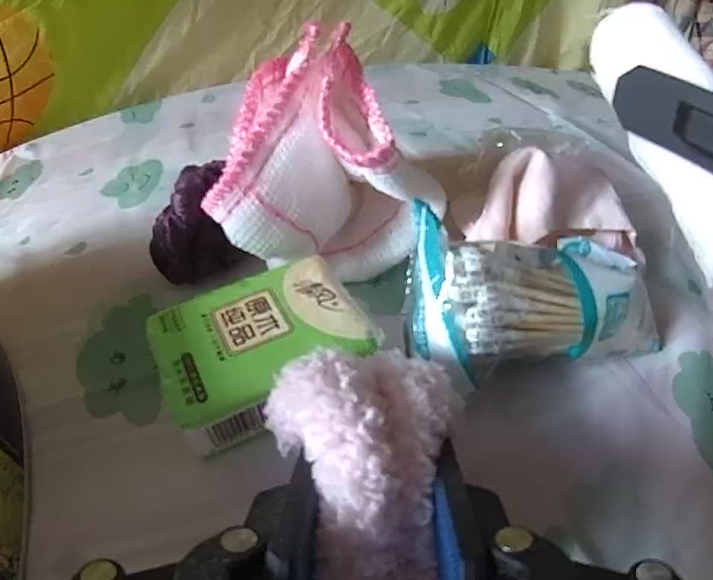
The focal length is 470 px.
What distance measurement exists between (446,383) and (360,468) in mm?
36

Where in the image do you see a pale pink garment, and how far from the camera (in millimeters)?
(542, 194), 178 millimeters

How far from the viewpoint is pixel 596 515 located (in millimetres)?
120

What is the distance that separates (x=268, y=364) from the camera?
0.132 meters

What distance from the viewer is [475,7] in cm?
44.3

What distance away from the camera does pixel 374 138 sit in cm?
14.8

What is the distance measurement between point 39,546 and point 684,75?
23.3cm

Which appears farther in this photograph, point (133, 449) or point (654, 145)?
point (133, 449)

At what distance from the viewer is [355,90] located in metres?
0.156

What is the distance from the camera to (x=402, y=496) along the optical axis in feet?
0.303

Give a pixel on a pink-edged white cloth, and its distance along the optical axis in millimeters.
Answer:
[306, 188], 165 millimeters

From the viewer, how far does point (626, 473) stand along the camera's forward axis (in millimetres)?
130

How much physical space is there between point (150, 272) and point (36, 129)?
0.920ft

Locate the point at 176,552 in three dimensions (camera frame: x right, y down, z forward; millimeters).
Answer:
(-54, 75, 113)

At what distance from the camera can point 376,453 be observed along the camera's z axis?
0.315 feet

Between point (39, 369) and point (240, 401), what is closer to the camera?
point (240, 401)

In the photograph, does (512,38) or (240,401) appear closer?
(240,401)

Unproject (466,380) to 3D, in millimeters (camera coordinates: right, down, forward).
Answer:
(33, 27, 135)

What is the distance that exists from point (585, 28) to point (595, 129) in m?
0.236

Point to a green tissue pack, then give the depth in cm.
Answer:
[257, 339], 13.8 cm
